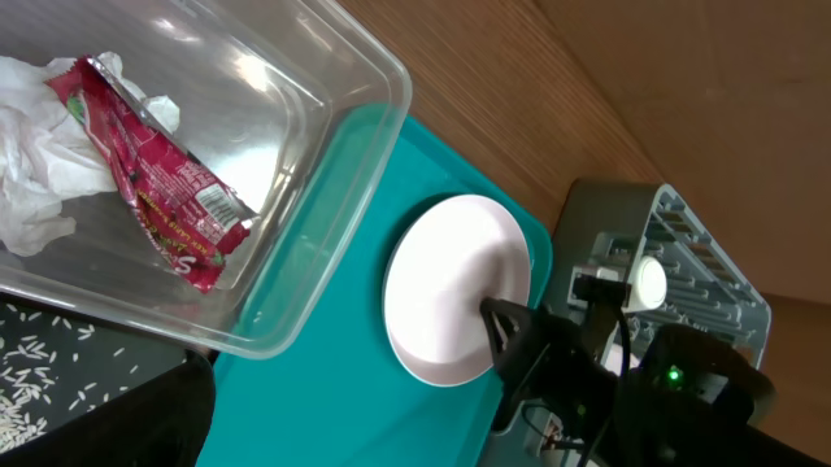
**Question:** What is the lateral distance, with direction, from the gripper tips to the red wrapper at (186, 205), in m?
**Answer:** Roughly 0.143 m left.

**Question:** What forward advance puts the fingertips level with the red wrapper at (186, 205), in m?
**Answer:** 0.171 m ahead.

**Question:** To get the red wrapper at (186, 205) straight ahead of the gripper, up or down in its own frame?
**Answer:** In the gripper's own frame, the vertical direction toward the red wrapper at (186, 205) is down.

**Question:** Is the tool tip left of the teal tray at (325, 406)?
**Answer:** No.

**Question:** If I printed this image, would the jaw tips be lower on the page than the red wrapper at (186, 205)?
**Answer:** Yes.

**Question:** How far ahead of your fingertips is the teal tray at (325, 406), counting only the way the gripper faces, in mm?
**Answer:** 185 mm forward.

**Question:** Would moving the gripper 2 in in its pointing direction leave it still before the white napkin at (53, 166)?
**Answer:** Yes.

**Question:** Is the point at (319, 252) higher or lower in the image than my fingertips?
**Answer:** In the image, the point at (319, 252) appears higher than the fingertips.

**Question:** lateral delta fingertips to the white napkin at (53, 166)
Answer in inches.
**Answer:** Roughly 7.3 in left for the white napkin at (53, 166).

